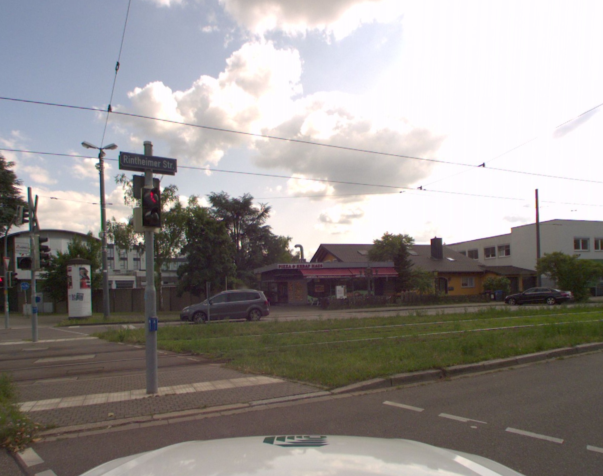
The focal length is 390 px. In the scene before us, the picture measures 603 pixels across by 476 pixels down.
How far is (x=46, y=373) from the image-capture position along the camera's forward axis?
723 centimetres

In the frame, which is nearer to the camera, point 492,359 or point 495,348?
point 492,359

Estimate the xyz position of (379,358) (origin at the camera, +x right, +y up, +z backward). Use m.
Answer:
(1.39, -2.14, -6.76)

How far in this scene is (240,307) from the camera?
20.3m

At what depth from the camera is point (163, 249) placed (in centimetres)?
3151

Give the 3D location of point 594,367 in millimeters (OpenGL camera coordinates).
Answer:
(5067, -2225, -6633)

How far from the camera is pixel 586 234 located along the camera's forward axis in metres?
49.6

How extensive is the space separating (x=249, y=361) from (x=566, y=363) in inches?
229

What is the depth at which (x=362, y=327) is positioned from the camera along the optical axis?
14.6 meters

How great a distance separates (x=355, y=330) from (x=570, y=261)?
104 feet

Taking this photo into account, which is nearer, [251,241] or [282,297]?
[282,297]

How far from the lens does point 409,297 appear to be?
34.2 m

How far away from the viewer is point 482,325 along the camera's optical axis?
1423 centimetres

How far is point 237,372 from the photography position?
676 centimetres

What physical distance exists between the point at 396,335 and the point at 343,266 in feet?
80.1

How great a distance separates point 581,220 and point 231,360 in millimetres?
55368

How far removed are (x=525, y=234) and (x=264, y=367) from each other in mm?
54612

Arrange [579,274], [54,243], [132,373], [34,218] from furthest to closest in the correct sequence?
[54,243] → [579,274] → [34,218] → [132,373]

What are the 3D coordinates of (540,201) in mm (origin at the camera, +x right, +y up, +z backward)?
(23930, 3467, -40466)

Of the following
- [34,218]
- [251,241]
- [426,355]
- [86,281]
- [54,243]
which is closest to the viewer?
[426,355]

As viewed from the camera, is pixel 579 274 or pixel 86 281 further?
pixel 579 274

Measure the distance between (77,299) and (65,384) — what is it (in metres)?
22.4

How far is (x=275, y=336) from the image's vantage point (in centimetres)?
1148
